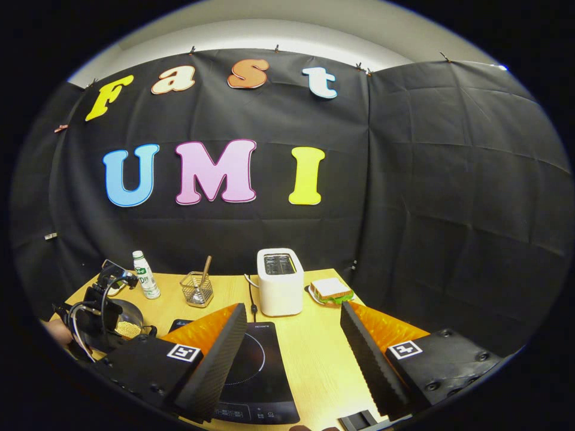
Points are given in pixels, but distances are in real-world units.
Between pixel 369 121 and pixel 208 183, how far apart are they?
43.00 inches

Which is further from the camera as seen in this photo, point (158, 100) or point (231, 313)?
point (158, 100)

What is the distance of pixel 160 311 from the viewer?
463mm

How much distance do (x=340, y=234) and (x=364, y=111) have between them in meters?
0.948

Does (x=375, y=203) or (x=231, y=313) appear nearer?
(x=231, y=313)

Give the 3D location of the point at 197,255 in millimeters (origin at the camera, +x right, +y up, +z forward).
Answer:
(-450, -225, 860)

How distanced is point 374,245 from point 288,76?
1.246 metres

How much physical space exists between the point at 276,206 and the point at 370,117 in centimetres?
93.9

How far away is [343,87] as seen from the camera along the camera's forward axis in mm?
962

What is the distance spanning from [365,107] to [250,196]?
3.394 feet

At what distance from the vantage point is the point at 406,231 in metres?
0.831

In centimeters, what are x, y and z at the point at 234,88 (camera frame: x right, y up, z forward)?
(-28.8, 77.6, 78.2)

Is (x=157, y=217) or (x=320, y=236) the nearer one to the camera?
(x=157, y=217)

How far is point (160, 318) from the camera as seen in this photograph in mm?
426

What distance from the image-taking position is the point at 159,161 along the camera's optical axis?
74.3 centimetres

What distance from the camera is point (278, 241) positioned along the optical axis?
3.161 feet

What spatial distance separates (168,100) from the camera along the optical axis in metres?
0.686

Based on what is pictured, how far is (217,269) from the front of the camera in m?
0.895

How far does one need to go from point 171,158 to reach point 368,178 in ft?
3.563

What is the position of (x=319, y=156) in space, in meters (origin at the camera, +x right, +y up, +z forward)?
(0.168, 0.356, 0.964)

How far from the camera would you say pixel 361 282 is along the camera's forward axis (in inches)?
41.33
